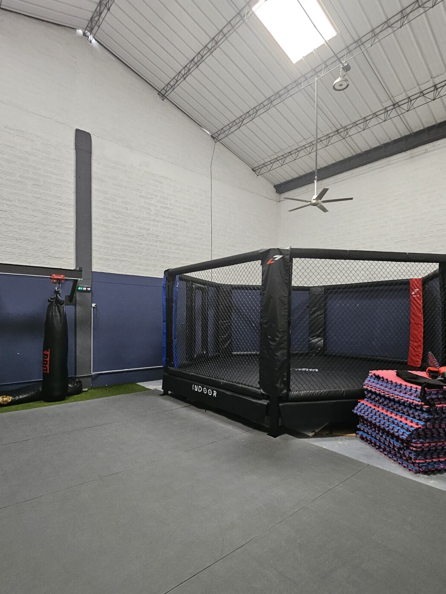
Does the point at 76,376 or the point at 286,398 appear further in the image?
the point at 76,376

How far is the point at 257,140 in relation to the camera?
7.74 meters

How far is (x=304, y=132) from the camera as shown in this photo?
729cm

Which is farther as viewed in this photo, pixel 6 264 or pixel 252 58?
pixel 252 58

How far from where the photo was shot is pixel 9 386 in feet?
15.7

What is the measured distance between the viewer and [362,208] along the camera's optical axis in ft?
24.6

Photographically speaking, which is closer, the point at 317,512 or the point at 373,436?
the point at 317,512

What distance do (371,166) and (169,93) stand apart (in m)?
4.52

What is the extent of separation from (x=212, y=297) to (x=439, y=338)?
3.33 m

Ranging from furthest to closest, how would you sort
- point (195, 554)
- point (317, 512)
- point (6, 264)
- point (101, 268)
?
1. point (101, 268)
2. point (6, 264)
3. point (317, 512)
4. point (195, 554)

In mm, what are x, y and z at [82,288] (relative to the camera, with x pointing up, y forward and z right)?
(122, 5554, -2338)

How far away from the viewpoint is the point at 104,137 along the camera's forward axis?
20.1 feet

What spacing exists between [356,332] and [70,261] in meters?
5.37

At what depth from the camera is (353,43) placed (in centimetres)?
536

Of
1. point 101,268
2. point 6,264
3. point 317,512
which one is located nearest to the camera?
point 317,512

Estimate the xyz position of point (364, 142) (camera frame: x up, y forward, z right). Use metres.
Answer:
(3.25, 7.21, 2.99)

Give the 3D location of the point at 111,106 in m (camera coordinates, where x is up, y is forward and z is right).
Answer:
(3.45, 6.31, -2.03)

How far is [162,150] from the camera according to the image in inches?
273

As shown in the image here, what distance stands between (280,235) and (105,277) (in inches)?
202

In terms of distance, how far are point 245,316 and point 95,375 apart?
2.80 m

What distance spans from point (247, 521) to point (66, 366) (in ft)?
12.3

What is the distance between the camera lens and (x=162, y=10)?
548cm

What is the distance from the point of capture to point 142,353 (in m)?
6.23
